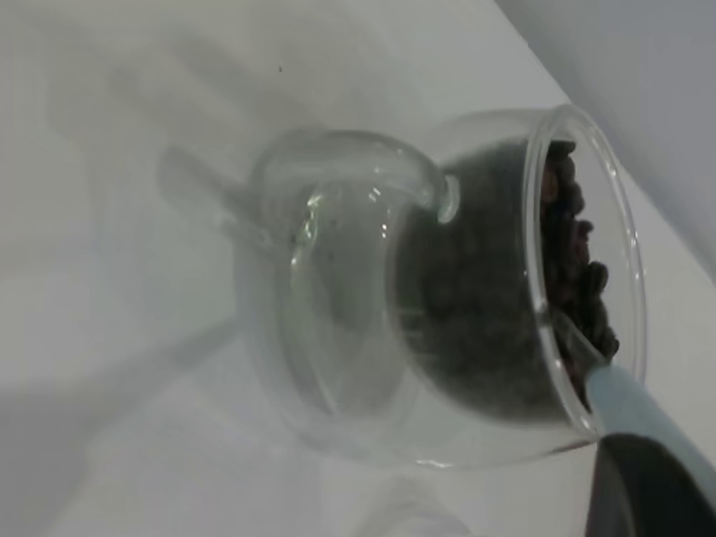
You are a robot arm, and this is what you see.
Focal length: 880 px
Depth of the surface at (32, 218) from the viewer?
roughly 17.7 cm
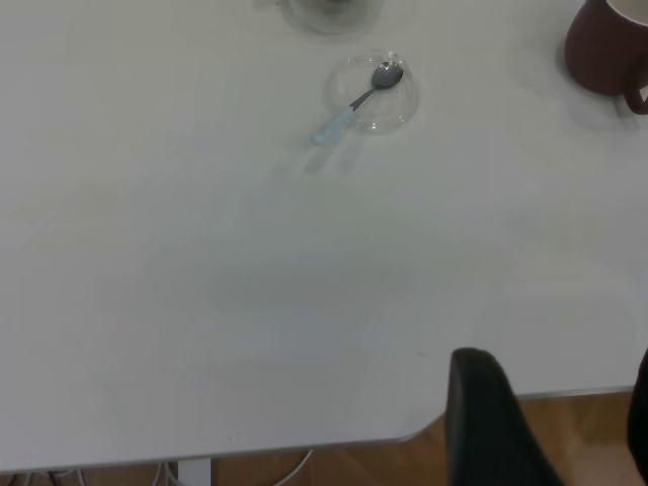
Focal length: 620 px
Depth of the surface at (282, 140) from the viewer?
roughly 54.9 cm
